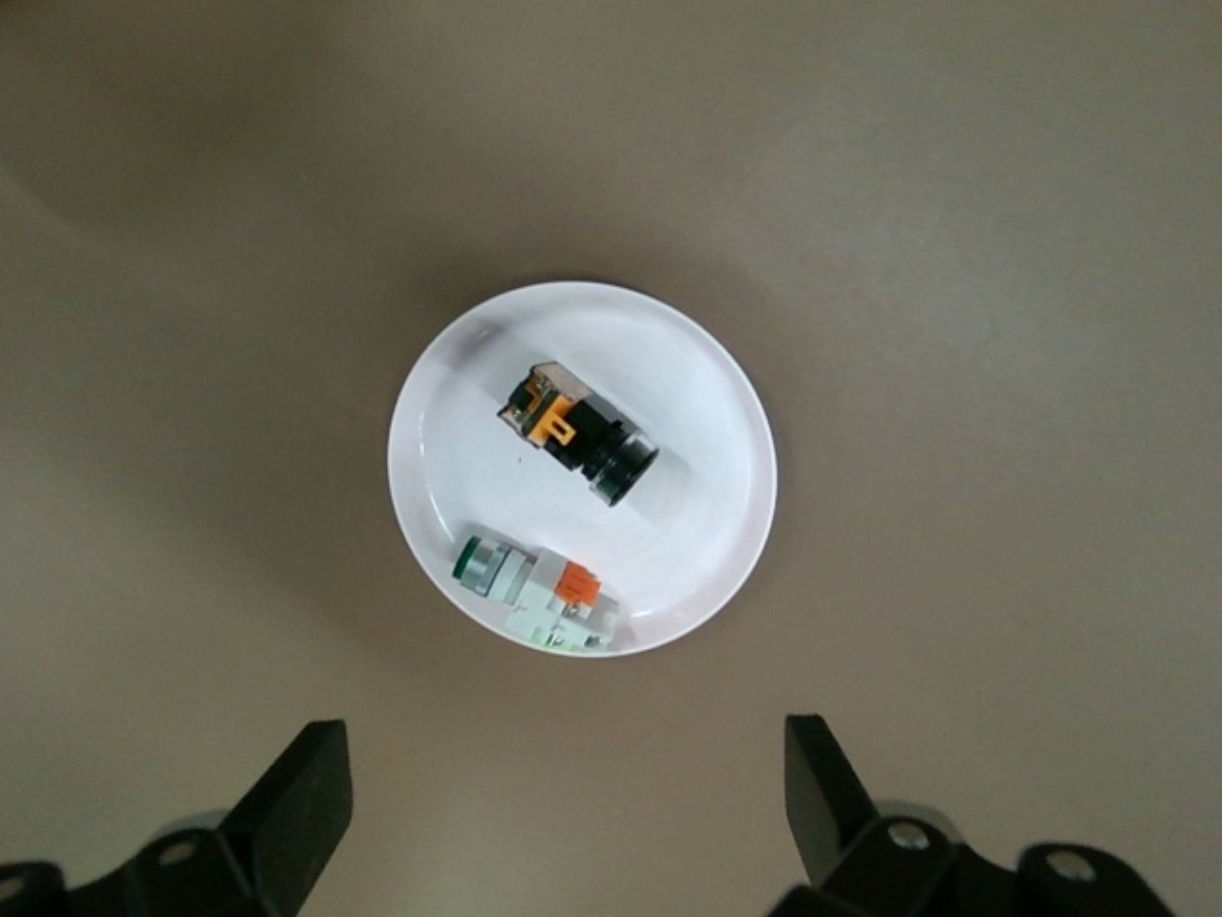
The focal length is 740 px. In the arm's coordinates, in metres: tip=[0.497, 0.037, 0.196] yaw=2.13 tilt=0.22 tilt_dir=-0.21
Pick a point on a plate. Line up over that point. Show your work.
Plate: pixel (673, 553)
Where the gripper would land: (651, 475)
Error right in the image ≈ 0.011 m
Error up in the image ≈ -0.040 m
Image right, in the arm's axes = (cos(yaw), sin(yaw)) = (cos(2.13), sin(2.13)) = (-0.531, 0.848)
Image up, in the arm's axes = (-sin(yaw), cos(yaw)) = (-0.848, -0.531)
Move = error right * image right + error up * image up = 0.011 * (-0.531, 0.848) + (-0.040) * (-0.848, -0.531) = (0.028, 0.031) m
Goal = tip + move = (0.497, 0.037) + (0.028, 0.031) = (0.525, 0.068) m
Distance to move = sqrt(0.028^2 + 0.031^2) = 0.042 m
Lined up before moving (within 0.02 m)? 0.042 >= 0.02, so no
